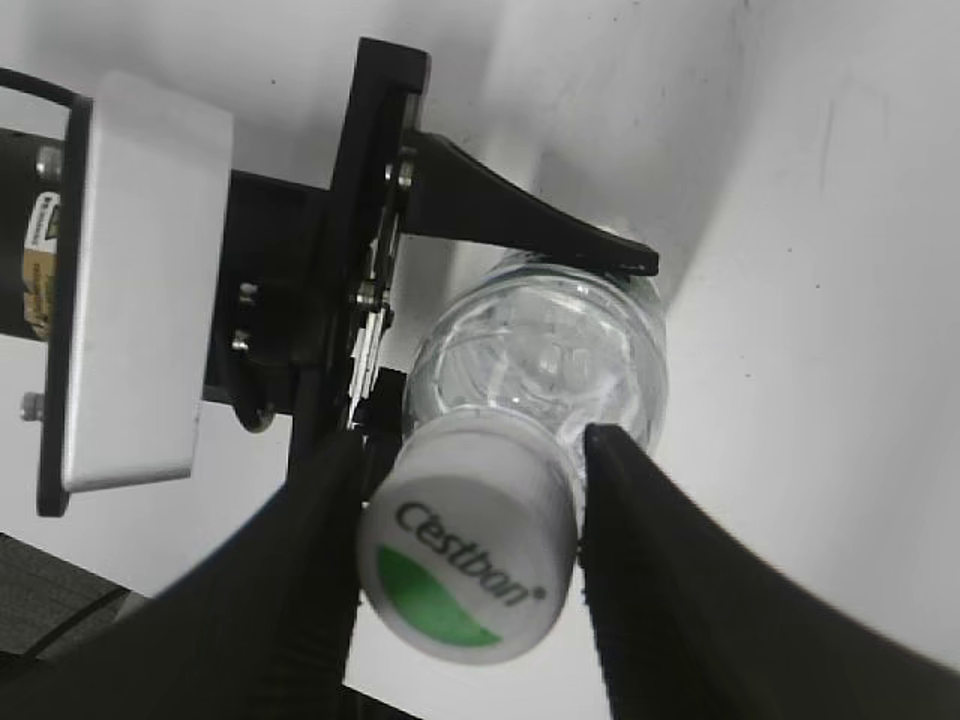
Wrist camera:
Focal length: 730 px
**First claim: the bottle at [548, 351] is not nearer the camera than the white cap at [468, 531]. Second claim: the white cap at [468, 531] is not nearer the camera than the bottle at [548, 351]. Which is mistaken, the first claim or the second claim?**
The second claim

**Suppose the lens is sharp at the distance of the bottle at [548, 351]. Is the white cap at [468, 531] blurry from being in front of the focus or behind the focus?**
In front of the focus

